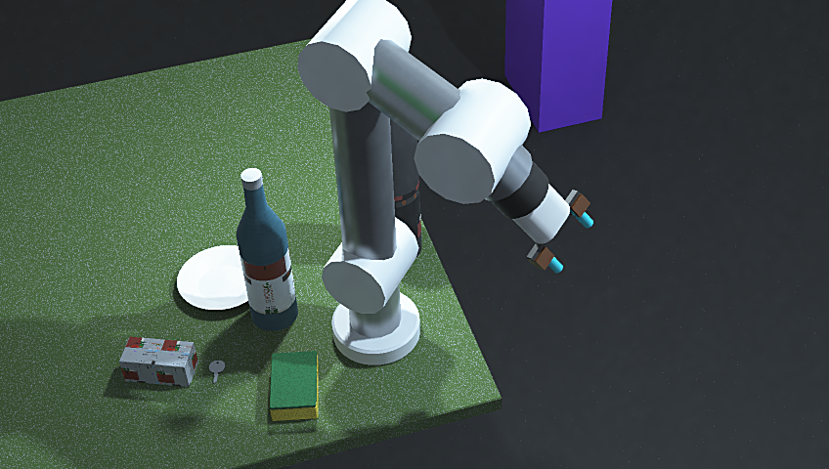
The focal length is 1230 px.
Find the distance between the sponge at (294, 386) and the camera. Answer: approximately 6.1 feet
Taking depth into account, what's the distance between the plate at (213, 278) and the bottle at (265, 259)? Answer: approximately 0.7 feet
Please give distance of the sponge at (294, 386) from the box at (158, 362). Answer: approximately 0.7 feet
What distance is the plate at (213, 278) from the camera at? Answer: approximately 6.8 feet
